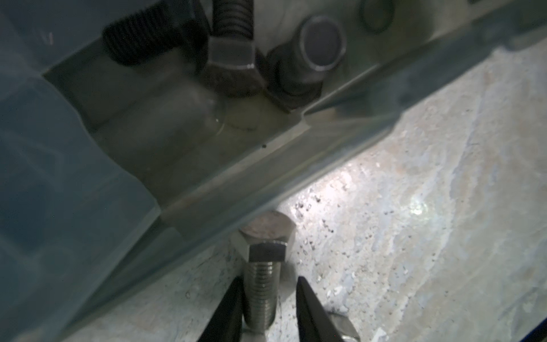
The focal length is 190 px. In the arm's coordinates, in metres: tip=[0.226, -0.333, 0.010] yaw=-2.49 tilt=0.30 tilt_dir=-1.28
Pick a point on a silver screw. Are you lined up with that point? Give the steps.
Silver screw: pixel (262, 289)
Where the gripper would land: (268, 286)
Offset right in the picture ≈ -0.004 m
Offset up in the picture ≈ 0.005 m
Picture right, in the arm's axes = (cos(yaw), sin(yaw)) = (cos(-2.49), sin(-2.49)) = (-0.795, -0.606)
Picture up, in the arm's axes = (-sin(yaw), cos(yaw)) = (0.606, -0.795)
Move = offset right * picture right + offset up * picture up = -0.004 * (-0.795, -0.606) + 0.005 * (0.606, -0.795) = (0.006, -0.002) m
New position = tip + move = (0.226, -0.333) + (0.006, -0.002) = (0.232, -0.335) m
Distance to move = sqrt(0.006^2 + (-0.002)^2) = 0.006 m
Lined up (within 0.02 m)? 0.006 < 0.02, so yes
